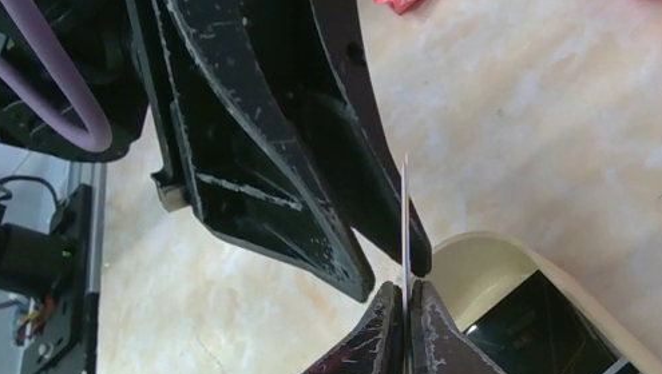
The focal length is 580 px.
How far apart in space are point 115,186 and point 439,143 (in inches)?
16.65

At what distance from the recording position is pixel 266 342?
0.357 metres

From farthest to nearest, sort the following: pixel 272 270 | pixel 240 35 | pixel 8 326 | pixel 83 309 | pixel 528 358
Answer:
pixel 8 326, pixel 83 309, pixel 272 270, pixel 528 358, pixel 240 35

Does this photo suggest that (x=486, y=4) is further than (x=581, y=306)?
Yes

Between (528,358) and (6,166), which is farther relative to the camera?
(6,166)

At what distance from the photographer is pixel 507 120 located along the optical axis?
11.19 inches

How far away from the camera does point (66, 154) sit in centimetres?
33.9

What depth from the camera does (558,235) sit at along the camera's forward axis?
23.9cm

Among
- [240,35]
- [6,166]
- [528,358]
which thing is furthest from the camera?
[6,166]

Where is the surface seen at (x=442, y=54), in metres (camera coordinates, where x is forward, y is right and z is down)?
(0.341, 0.067, -0.079)

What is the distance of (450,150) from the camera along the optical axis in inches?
12.05

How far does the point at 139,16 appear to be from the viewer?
0.661 feet

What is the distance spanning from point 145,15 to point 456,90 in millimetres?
174

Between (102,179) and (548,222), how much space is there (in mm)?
544

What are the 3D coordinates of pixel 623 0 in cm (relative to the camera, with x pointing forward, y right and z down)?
(25.9, 13.9, -8.9)

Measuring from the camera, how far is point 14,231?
58.3cm

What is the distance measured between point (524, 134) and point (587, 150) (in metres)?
0.036

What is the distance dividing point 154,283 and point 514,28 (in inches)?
13.54

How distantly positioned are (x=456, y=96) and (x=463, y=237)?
0.392 ft

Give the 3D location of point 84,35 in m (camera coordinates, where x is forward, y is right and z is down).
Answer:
(0.265, -0.101, -0.063)

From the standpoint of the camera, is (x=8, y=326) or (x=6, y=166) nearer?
(x=8, y=326)

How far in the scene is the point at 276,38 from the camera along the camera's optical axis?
0.666 ft

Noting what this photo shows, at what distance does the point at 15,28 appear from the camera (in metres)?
0.270
